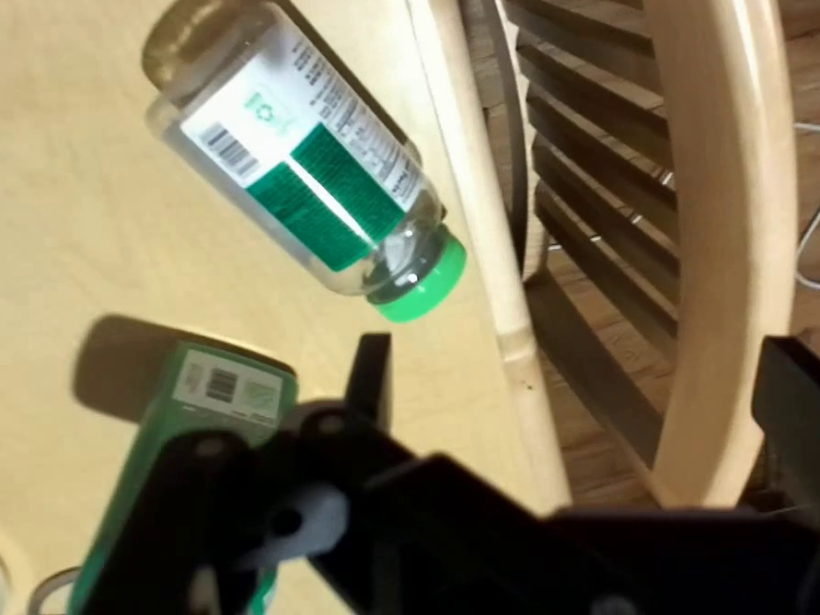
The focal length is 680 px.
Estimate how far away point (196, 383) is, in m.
0.401
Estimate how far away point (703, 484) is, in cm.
42.1
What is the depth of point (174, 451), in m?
0.106
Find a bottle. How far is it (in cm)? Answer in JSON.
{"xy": [259, 111], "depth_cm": 27.8}
